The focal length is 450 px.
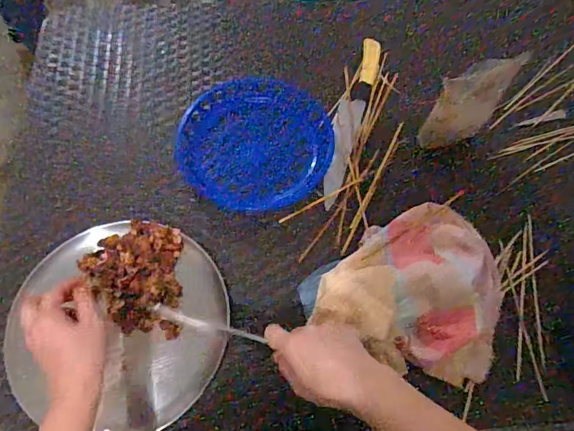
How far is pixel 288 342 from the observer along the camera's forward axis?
0.467m

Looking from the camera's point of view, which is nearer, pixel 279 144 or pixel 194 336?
pixel 194 336

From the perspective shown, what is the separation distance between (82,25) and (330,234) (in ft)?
1.853

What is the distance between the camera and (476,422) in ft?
1.747

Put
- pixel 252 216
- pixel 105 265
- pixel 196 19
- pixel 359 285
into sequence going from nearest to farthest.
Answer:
1. pixel 359 285
2. pixel 105 265
3. pixel 252 216
4. pixel 196 19

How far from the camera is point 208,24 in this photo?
2.603 feet

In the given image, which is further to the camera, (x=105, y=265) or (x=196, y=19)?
(x=196, y=19)

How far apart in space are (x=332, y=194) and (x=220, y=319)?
235mm

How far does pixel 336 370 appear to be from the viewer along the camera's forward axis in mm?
428

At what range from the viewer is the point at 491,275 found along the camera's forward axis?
1.896ft

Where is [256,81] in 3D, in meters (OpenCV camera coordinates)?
(-0.051, -0.219, 0.730)

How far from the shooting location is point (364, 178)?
2.116ft

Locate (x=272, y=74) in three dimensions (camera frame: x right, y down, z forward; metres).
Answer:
(-0.024, -0.236, 0.744)

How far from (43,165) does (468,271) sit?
24.14 inches

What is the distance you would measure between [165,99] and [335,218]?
1.125 feet

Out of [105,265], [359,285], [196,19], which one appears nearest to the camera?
[359,285]

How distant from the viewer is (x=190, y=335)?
560 millimetres

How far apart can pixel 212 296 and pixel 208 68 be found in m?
0.398

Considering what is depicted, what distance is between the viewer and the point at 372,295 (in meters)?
0.513

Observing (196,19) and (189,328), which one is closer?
(189,328)

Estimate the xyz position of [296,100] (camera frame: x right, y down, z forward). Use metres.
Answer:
(0.016, -0.184, 0.713)

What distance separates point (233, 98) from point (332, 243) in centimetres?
28.5

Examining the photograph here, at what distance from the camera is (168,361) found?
1.817 feet
